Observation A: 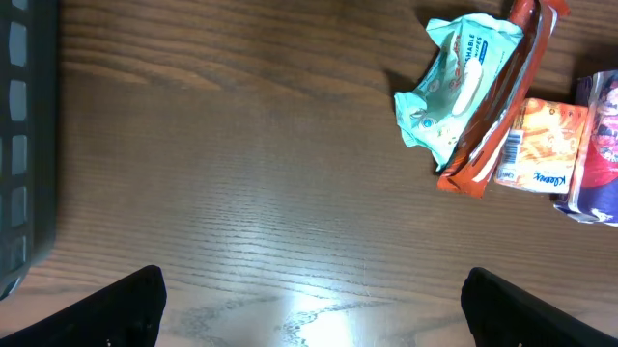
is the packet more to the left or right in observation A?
right
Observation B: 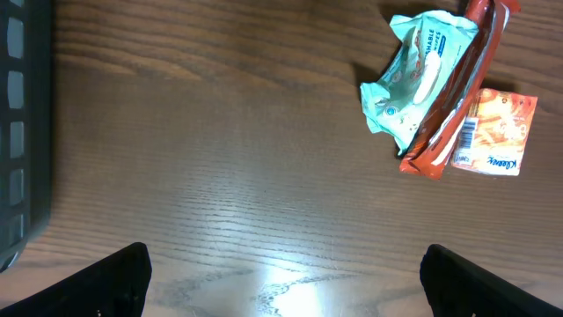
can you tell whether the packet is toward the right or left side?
right
